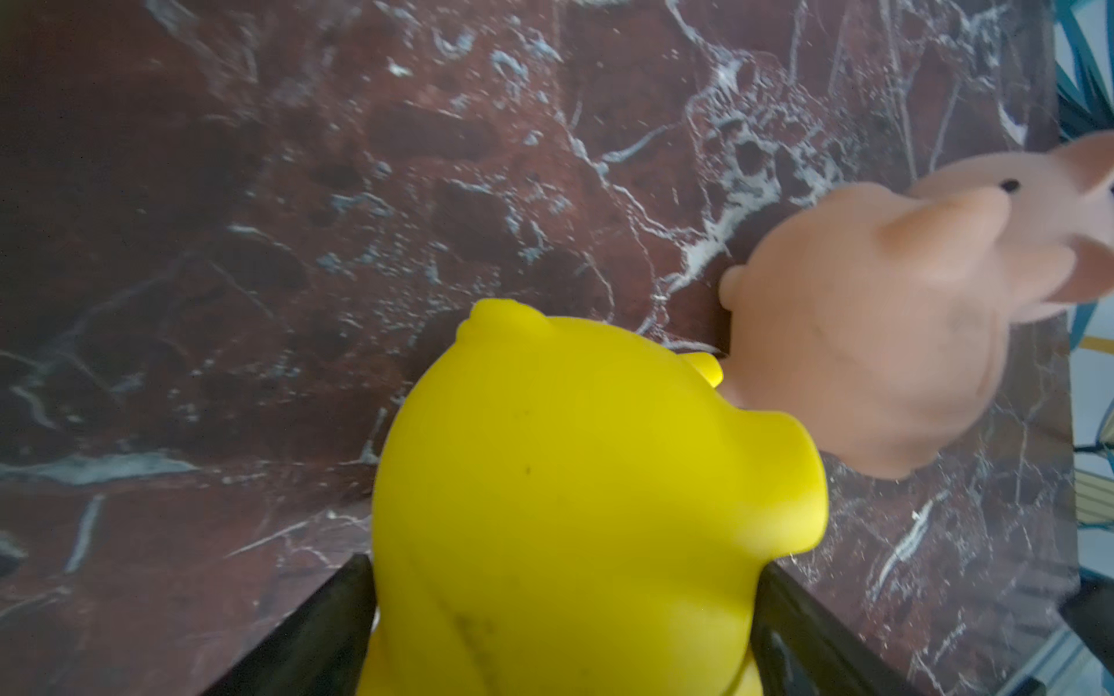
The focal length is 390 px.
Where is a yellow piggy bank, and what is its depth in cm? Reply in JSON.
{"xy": [585, 503], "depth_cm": 7.1}
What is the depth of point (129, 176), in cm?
12.4
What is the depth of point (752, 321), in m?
0.190
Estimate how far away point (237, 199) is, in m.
0.135
